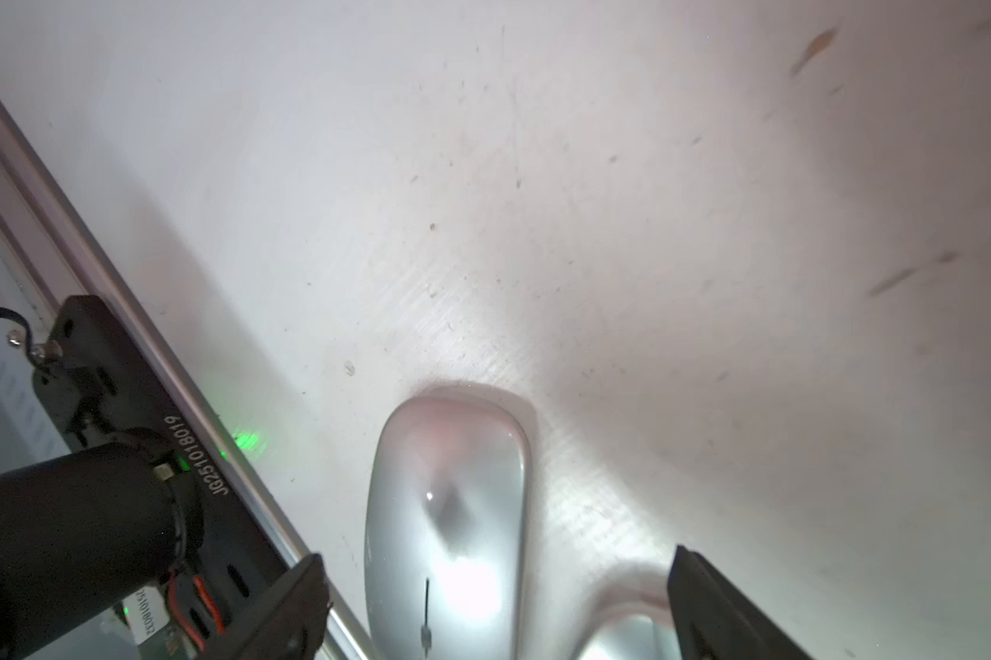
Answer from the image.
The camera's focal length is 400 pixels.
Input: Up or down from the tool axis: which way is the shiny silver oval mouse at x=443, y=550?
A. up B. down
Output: B. down
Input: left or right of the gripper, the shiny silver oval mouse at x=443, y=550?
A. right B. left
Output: B. left
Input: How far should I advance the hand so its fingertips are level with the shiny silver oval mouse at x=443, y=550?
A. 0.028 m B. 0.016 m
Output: A. 0.028 m
